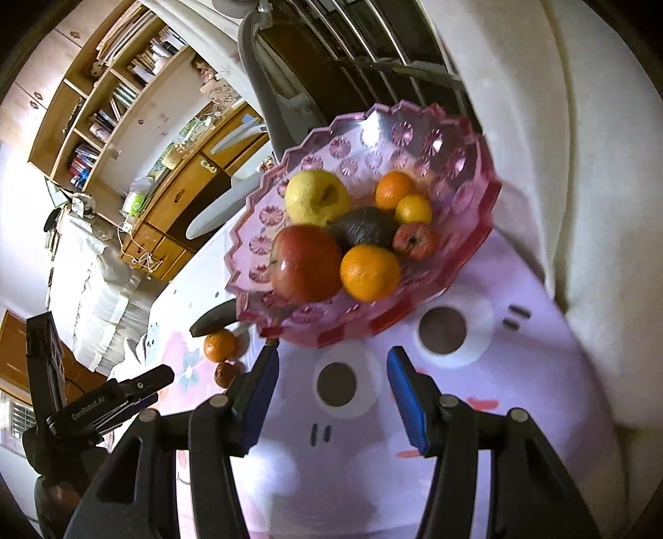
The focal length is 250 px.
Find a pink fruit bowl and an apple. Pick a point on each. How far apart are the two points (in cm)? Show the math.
Pink fruit bowl: pixel (436, 146), depth ~ 20.6 cm
Apple: pixel (305, 257), depth ~ 17.5 cm
Offset in the image plane ~ 16.7 cm
Depth offset = 20.6 - 17.5 = 3.1 cm
Straight-line distance = sqrt(offset in the image plane**2 + depth offset**2) = sqrt(16.7**2 + 3.1**2) = 17.0 cm
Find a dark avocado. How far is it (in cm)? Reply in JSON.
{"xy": [369, 225], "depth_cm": 19.0}
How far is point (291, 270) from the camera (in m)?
0.176
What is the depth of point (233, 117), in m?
0.857
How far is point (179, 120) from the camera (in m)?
1.125
